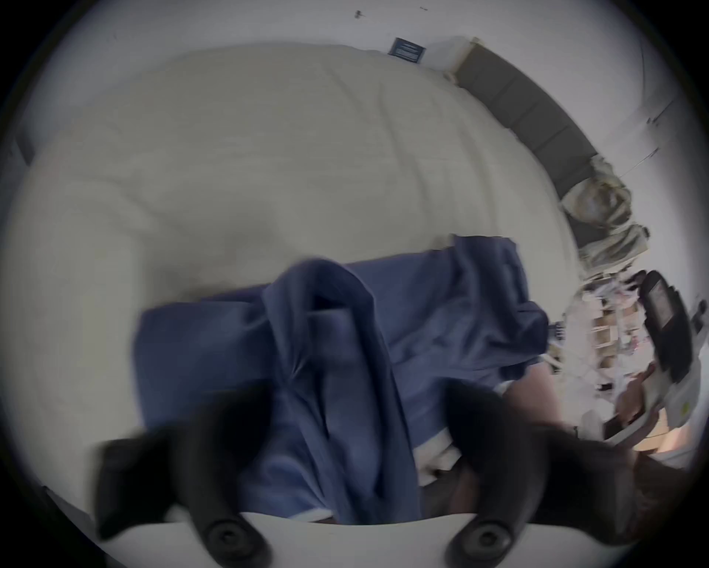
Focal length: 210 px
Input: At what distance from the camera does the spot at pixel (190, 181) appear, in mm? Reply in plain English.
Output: Close to 147mm.
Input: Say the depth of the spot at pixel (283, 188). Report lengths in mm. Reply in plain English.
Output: Depth: 180mm.
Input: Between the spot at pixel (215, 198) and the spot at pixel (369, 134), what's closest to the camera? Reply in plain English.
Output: the spot at pixel (215, 198)
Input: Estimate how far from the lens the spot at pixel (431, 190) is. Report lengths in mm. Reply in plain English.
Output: Roughly 253mm from the viewpoint.
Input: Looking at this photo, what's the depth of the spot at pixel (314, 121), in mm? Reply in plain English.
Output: About 221mm from the camera.
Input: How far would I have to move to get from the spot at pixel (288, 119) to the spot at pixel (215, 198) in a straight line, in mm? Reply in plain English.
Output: approx 151mm
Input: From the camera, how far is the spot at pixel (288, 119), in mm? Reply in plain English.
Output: It's roughly 209mm from the lens.
